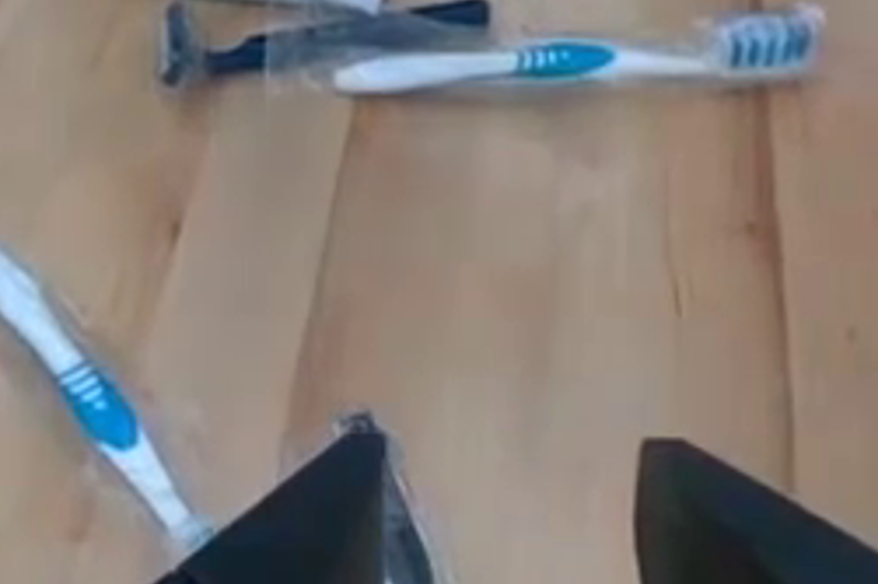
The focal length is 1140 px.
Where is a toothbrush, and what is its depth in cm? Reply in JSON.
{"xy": [760, 47], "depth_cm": 36.8}
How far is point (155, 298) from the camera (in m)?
0.339
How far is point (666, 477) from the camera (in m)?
0.097
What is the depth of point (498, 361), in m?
0.322
